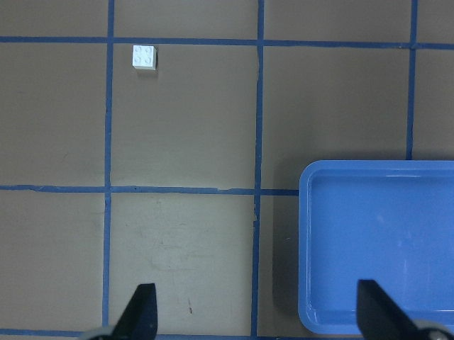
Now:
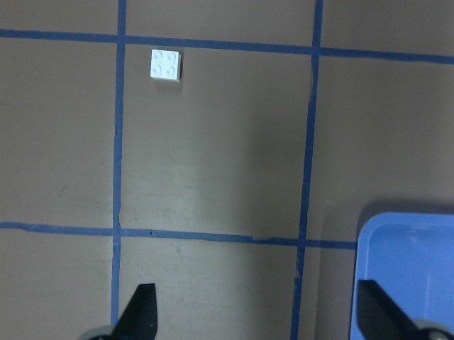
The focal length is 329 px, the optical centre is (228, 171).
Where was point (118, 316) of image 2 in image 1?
[109, 260]
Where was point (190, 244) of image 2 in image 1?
[167, 196]
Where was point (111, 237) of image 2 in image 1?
[103, 194]
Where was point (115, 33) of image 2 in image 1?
[106, 36]
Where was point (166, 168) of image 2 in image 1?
[146, 136]
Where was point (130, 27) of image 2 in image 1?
[117, 30]
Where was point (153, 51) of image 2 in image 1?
[134, 46]
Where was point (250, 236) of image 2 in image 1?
[216, 188]
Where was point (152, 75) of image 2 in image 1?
[133, 64]
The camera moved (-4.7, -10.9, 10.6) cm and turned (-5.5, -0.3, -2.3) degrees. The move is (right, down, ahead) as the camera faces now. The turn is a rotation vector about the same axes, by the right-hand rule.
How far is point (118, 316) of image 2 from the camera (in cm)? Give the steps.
In image 1: (109, 260)
Lens distortion: small
With the camera's turn undone = (109, 260) rotated by (5.5, 0.3, 2.3) degrees = (111, 222)
Parallax in y = 222 - 316 = -94 px
Pixels from centre = 222 - 171 = 51 px
Depth = (focal length * move down - pixels from centre * move ahead) / parallax = (329 * (-10.9) - 51 * 10.6) / (-94) = (-3586.1 - 540.6) / (-94) = -4126.7 / (-94) = 43.9 cm
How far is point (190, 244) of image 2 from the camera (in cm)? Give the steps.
In image 1: (167, 196)
Lens distortion: small
With the camera's turn undone = (167, 196) rotated by (5.5, 0.3, 2.3) degrees = (169, 162)
Parallax in y = 162 - 244 = -82 px
Pixels from centre = 162 - 171 = -9 px
Depth = (focal length * move down - pixels from centre * move ahead) / parallax = (329 * (-10.9) - (-9) * 10.6) / (-82) = (-3586.1 - (-95.4)) / (-82) = -3490.7 / (-82) = 42.6 cm
